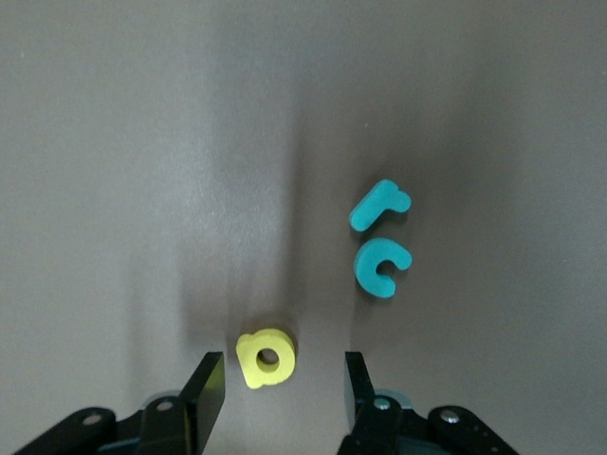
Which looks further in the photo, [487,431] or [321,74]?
[321,74]

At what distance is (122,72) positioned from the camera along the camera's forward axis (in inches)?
6.02

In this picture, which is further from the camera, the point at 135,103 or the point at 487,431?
the point at 135,103

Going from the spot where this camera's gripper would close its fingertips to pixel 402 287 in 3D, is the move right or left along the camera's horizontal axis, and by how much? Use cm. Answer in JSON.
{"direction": "right", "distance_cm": 5.4}

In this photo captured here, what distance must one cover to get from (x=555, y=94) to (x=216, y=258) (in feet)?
0.537

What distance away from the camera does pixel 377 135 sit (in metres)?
0.158

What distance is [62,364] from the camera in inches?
6.77

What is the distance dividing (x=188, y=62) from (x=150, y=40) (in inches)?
0.70

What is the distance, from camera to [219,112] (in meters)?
0.156

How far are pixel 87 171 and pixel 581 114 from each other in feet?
0.708

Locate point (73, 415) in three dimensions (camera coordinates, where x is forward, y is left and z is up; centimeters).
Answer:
(10.7, 6.9, -5.4)

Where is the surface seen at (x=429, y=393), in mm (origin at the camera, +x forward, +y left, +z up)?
(176, -59, -78)

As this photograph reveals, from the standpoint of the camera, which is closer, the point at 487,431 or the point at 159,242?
the point at 487,431

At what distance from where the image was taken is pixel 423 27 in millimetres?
152

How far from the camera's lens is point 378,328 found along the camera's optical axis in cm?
17.1

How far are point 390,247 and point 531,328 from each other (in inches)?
3.20

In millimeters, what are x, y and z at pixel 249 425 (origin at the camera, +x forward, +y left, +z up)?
(178, 27, -94)

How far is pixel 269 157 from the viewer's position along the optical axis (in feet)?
0.521

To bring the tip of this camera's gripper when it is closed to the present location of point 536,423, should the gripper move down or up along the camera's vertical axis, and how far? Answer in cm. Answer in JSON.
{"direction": "down", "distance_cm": 3.2}

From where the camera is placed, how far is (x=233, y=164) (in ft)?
0.522

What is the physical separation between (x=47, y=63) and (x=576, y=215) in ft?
0.781

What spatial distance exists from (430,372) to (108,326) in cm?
15.3

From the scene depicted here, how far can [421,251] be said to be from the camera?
0.544 ft

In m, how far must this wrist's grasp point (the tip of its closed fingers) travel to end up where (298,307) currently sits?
0.029

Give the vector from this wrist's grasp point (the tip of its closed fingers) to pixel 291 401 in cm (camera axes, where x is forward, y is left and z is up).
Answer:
(1.2, -0.3, -1.9)
